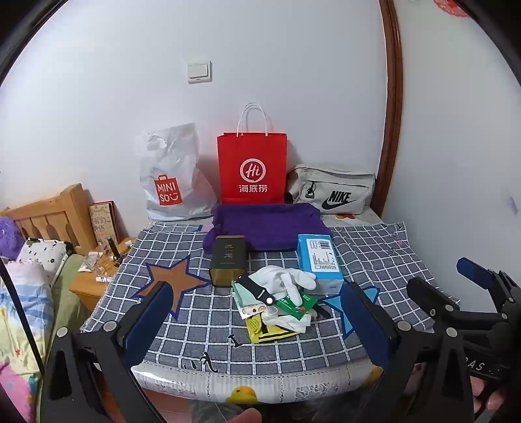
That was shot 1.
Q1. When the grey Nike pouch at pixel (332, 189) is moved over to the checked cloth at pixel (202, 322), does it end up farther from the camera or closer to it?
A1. closer

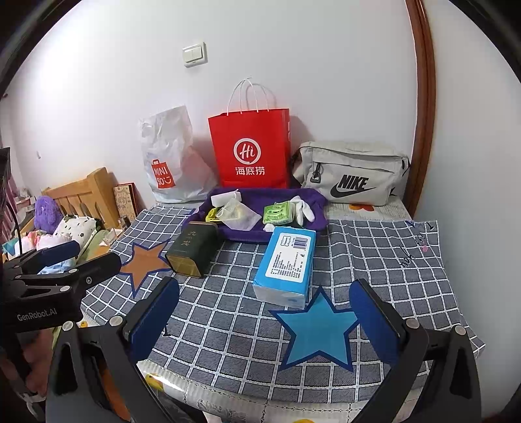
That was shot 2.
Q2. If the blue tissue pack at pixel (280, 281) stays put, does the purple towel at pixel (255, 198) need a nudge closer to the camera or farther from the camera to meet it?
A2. closer

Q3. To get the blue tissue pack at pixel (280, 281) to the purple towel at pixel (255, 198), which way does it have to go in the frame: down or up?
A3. up

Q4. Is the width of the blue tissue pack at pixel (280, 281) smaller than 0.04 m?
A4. no

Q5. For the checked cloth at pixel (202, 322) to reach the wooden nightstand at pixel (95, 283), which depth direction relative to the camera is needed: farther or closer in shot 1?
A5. farther

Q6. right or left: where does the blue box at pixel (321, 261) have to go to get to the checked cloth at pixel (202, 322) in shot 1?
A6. left

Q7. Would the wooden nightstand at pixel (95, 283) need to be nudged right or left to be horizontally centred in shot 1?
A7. right

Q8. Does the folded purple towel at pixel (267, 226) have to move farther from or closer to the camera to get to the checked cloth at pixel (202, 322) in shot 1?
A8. closer

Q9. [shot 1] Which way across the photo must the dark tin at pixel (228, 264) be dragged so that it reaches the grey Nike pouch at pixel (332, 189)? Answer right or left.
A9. right

